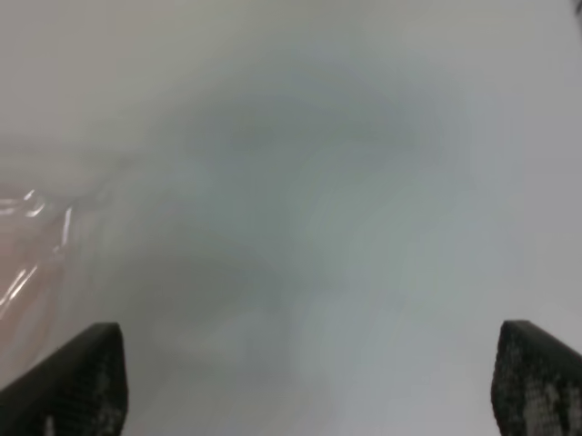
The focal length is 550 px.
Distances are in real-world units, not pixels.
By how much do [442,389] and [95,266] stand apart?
20.2 centimetres

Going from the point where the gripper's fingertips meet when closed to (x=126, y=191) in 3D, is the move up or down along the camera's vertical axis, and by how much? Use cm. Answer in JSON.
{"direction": "up", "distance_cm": 4.6}

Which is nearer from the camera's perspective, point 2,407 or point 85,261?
point 2,407

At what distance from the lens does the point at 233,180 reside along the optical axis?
33.4cm

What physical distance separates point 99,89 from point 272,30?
4.70 inches

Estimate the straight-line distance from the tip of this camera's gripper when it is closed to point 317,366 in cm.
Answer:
18.2

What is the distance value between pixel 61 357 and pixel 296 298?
0.205m

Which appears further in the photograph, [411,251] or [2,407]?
[411,251]

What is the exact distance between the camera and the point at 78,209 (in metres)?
0.331

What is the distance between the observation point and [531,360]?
11.9 cm

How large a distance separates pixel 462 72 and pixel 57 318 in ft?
0.935

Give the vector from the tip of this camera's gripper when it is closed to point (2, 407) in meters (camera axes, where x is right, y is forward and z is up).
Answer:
(-0.051, -0.028, -0.001)

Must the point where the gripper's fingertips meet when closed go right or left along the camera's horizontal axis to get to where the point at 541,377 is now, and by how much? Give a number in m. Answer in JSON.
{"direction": "right", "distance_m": 0.049}

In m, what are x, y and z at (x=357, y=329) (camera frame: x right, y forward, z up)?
(0.035, 0.301, -0.060)

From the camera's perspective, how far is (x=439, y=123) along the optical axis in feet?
1.128

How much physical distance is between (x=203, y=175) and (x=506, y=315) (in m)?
0.190

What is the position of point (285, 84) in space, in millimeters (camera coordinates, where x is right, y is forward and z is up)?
(-4, 357, 87)

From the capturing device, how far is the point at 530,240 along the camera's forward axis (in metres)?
0.314

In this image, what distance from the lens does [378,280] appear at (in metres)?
0.309

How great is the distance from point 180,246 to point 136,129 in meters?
0.084

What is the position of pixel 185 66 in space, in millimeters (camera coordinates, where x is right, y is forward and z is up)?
(-70, 364, 100)

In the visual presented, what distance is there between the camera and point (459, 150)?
0.337 m

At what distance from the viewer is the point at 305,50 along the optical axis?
0.366 metres

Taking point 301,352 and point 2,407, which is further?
point 301,352

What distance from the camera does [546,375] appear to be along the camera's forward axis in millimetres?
114
